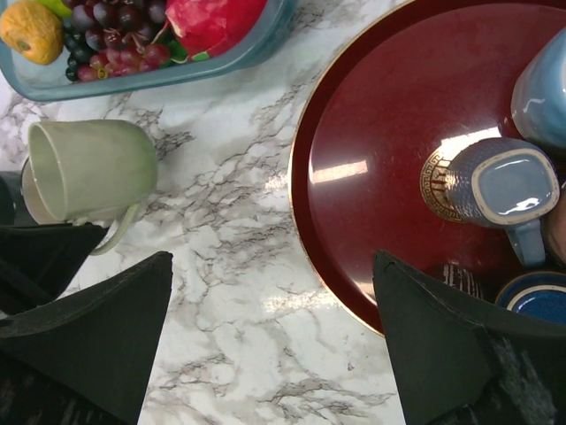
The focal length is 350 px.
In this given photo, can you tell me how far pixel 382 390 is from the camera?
345 mm

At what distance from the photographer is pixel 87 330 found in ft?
0.282

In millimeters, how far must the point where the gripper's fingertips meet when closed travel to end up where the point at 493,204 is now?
147

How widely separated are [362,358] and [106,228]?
0.932 feet

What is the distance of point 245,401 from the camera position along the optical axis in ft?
1.352

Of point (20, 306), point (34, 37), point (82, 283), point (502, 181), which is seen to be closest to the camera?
point (502, 181)

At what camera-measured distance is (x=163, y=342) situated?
45.3cm

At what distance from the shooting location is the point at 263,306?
387mm

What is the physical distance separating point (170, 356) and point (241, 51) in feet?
1.243

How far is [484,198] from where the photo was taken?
21.0 centimetres

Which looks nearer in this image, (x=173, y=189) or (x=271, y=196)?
(x=271, y=196)

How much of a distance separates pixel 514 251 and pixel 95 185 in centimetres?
35.7

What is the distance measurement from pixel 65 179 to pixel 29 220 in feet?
0.646

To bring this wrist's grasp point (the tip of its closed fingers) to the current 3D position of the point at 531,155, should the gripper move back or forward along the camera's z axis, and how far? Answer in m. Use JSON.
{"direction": "forward", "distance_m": 0.049}

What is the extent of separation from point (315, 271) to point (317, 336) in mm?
85

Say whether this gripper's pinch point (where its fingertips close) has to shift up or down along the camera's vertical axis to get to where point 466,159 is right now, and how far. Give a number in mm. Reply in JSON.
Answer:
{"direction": "up", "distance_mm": 57}

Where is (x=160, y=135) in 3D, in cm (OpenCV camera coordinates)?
(-15.0, -9.4, 41.5)

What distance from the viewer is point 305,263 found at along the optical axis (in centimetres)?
36.1

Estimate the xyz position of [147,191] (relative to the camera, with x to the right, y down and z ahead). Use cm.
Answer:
(-14.4, -2.4, 36.1)

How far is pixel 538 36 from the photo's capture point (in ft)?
0.857

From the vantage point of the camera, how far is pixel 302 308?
0.369 metres

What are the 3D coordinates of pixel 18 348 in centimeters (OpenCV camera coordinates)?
(-5.0, 2.5, 6.4)

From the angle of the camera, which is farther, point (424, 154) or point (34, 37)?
point (34, 37)

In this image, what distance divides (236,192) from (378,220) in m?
0.156

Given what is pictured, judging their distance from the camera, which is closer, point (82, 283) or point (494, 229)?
point (494, 229)

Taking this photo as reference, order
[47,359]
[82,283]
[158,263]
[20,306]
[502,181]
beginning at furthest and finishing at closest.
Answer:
[82,283] > [20,306] > [502,181] > [158,263] > [47,359]

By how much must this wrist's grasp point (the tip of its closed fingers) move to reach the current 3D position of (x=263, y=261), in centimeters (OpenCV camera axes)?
(-1.8, 3.2, 23.1)
